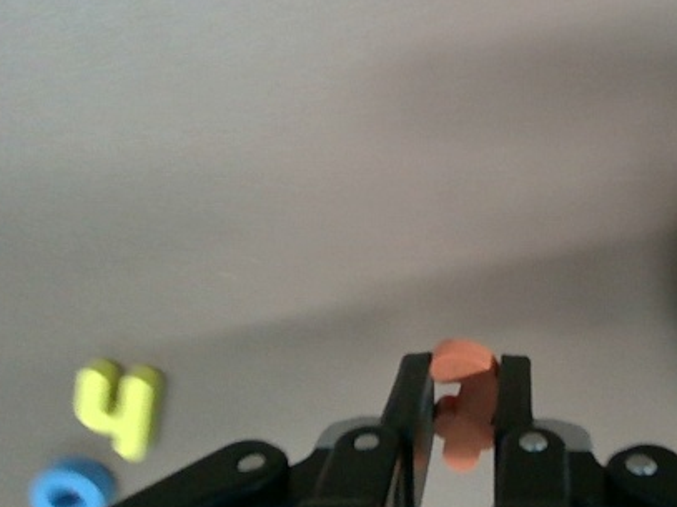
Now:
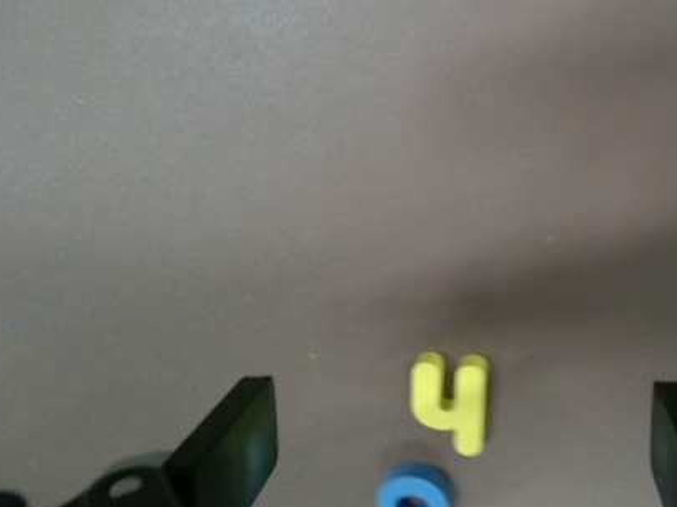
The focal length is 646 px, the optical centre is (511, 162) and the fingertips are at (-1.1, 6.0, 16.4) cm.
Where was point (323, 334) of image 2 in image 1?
out of view
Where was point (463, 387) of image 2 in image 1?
[128, 395]
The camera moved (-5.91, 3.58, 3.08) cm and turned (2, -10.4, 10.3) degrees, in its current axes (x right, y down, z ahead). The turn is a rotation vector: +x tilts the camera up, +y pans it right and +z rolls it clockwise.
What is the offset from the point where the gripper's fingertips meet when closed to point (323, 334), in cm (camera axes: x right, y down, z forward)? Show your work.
Same point in image 1: out of view, so can't triangulate
Estimated depth ≈ 21.4 cm
Right of the camera = (x - centre x) * depth / focal length = (323 - 511) * 21.4 / 646 = -6.2 cm
Down from the camera = (y - centre y) * depth / focal length = (334 - 162) * 21.4 / 646 = 5.7 cm
Offset = (right, down, depth) - fingertips = (-6.2, 5.7, 21.4) - (-1.1, 6.0, 16.4) = (-5.1, -0.3, 5.0) cm
Between the fingers? no
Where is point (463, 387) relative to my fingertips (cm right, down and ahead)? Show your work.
Same point in image 1: (128, 395)
Lens distortion: small
With the camera's turn undone = (128, 395) rotated by (-2, 10.4, -10.3) degrees = (313, 452)
Parallax in x = 313 - 463 = -150 px
Pixels from centre = 313 - 511 = -198 px
Depth = (focal length * move right - pixels from centre * move ahead) / parallax = (646 * (-5.91) - (-198) * 3.08) / (-150) = (-3817.86 - (-609.84)) / (-150) = -3208.02 / (-150) = 21.4 cm
Right of the camera = (x - centre x) * depth / focal length = (463 - 511) * 21.4 / 646 = -1.6 cm
Down from the camera = (y - centre y) * depth / focal length = (387 - 162) * 21.4 / 646 = 7.5 cm
Offset = (right, down, depth) - fingertips = (-1.6, 7.5, 21.4) - (-1.1, 6.0, 16.4) = (-0.5, 1.5, 5.0) cm
Between the fingers? no
